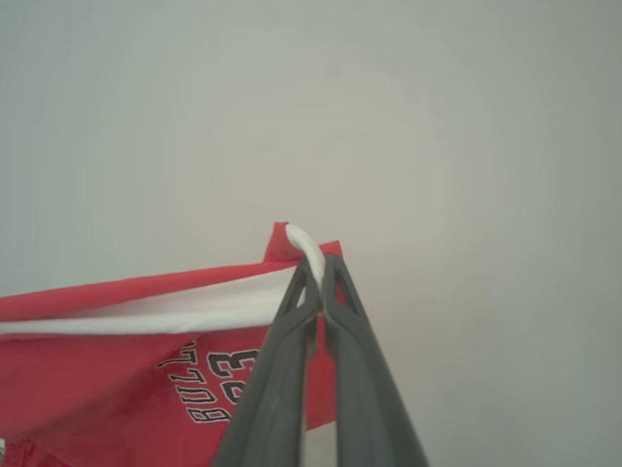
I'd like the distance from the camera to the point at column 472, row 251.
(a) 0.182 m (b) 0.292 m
(b) 0.292 m
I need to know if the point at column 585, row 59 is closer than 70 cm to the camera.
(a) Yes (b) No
(a) Yes
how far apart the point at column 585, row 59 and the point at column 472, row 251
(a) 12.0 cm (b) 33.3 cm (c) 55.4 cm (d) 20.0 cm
(d) 20.0 cm
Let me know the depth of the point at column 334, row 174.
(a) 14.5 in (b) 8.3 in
(a) 14.5 in
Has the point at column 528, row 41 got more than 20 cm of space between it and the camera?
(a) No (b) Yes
(b) Yes
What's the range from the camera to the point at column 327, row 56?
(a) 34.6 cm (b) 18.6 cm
(a) 34.6 cm
